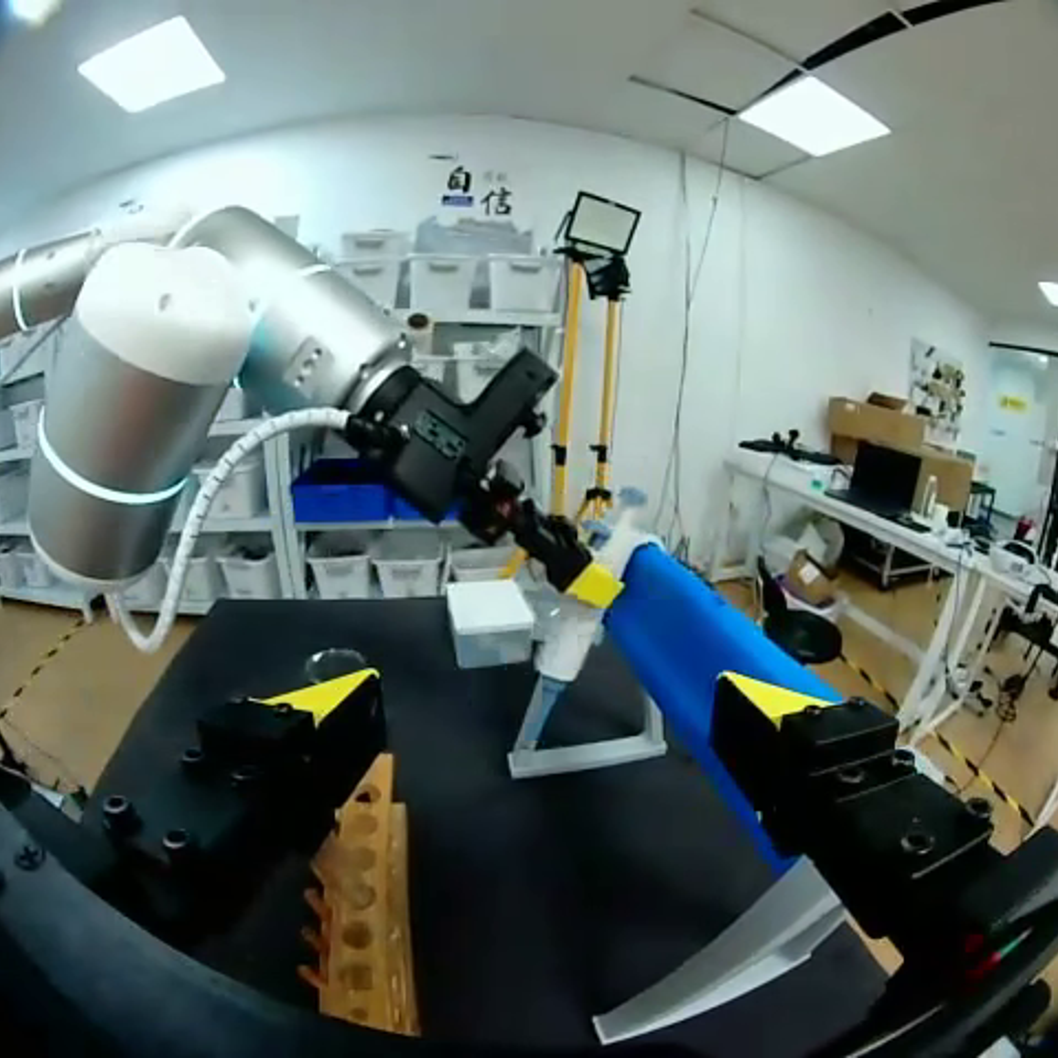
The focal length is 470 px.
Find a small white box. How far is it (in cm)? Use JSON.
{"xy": [490, 616], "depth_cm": 59.7}
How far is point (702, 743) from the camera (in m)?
0.19
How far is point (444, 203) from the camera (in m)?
1.95
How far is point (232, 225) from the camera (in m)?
0.20
